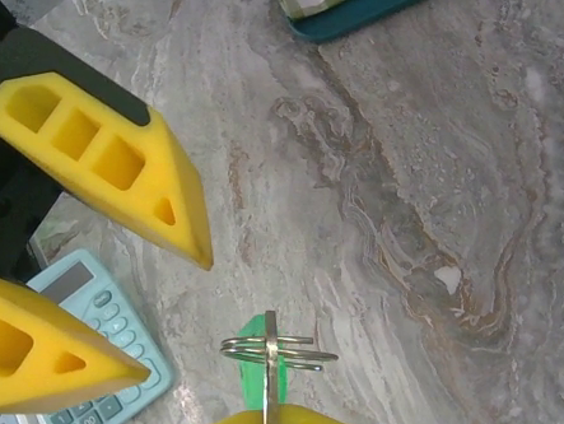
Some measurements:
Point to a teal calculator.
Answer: <117, 325>
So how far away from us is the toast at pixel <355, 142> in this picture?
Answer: I can't see the toast here.
